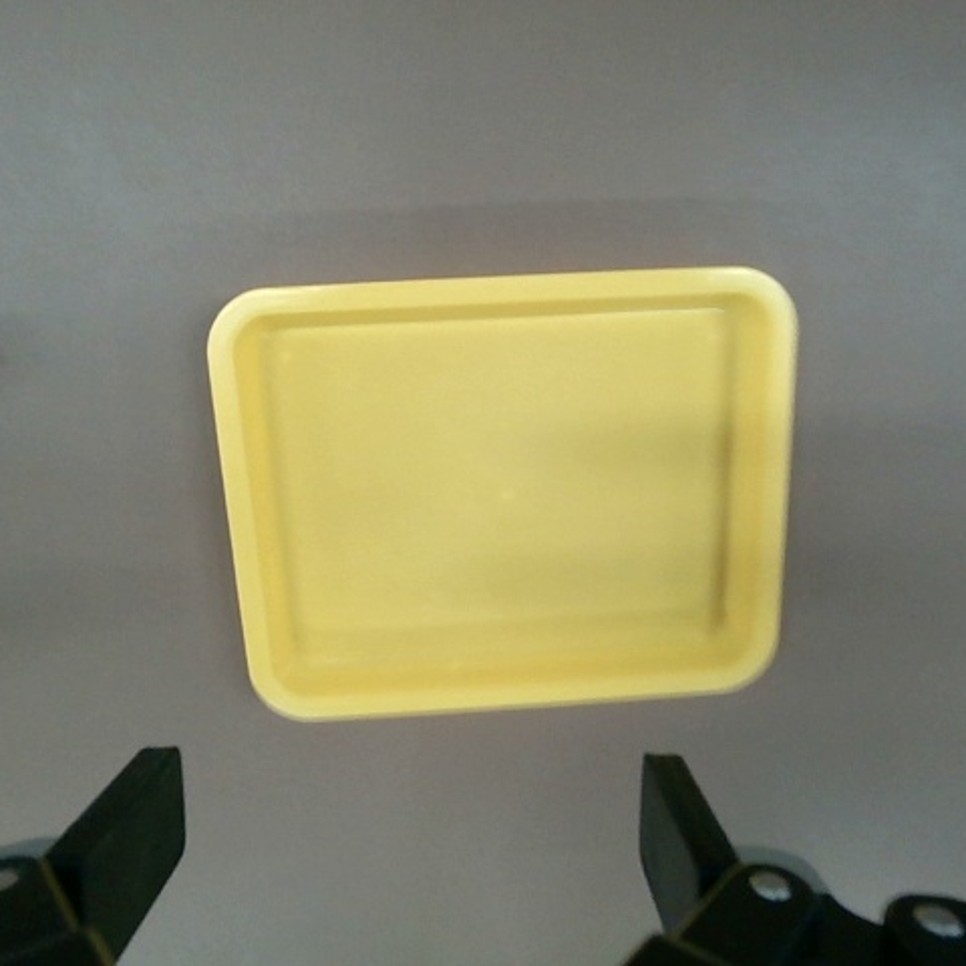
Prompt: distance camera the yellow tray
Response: The range from the camera to the yellow tray is 48.3 cm.

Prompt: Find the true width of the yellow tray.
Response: Measured across, the yellow tray comes to 33.8 cm.

